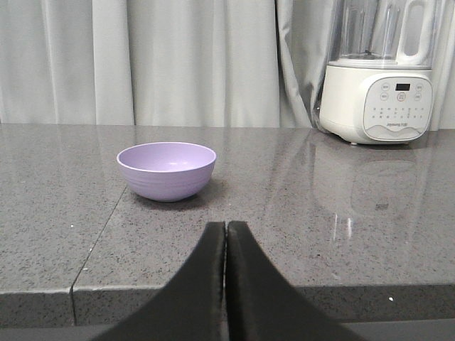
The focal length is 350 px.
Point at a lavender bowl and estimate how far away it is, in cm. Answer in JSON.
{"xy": [168, 165], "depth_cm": 54.7}
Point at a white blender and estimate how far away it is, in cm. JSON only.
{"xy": [377, 99], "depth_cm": 72.4}
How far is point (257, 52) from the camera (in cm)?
89.3
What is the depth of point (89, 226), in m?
0.416
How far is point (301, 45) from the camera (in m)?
0.928
